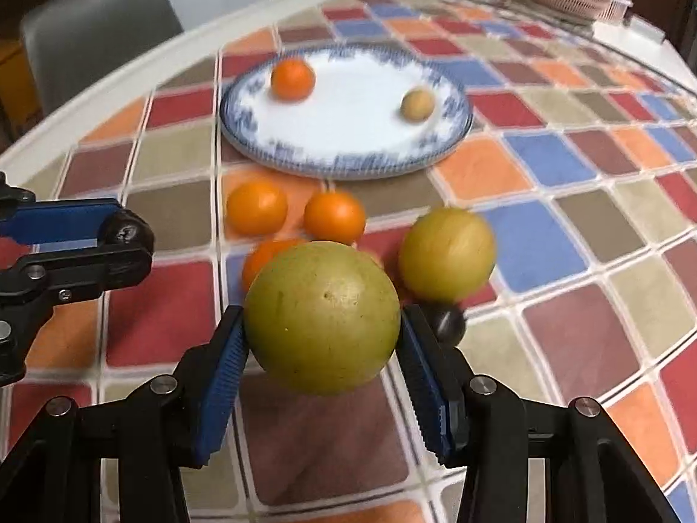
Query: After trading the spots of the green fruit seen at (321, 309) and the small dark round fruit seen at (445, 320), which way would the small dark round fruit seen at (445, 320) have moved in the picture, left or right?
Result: left
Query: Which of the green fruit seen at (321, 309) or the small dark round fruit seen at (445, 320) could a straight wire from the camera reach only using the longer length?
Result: the small dark round fruit
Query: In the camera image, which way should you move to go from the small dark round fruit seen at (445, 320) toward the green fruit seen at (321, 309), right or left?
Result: left
